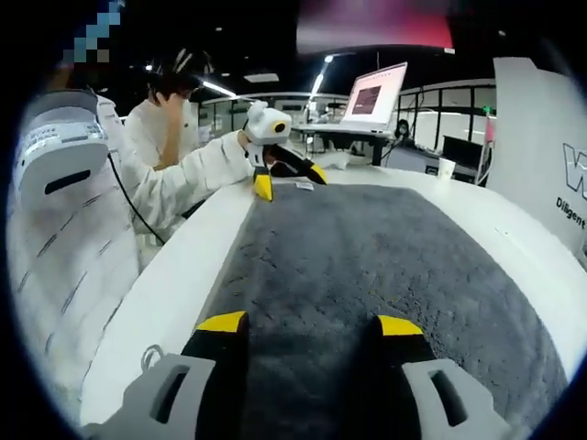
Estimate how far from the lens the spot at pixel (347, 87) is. 480.1 centimeters
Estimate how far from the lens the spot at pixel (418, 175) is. 60.7 centimeters
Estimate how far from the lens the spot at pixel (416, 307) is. 12.4 centimeters
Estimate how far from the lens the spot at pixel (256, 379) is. 8.0 centimeters
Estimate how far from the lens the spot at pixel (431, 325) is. 10.7 centimeters
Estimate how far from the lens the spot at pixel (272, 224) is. 23.2 centimeters
